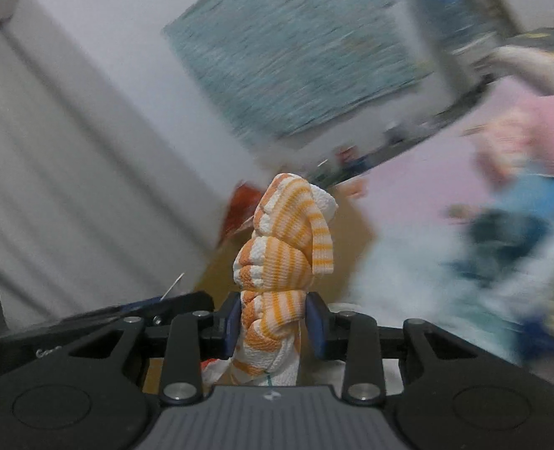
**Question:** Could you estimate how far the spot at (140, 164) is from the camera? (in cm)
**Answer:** 165.8 cm

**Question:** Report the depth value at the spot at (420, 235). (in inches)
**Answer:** 12.0 in

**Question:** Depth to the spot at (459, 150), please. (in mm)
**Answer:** 508 mm

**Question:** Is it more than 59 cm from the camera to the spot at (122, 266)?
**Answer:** Yes

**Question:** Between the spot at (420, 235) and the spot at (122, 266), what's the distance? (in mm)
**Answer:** 1443 mm

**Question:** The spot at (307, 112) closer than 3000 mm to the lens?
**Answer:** Yes

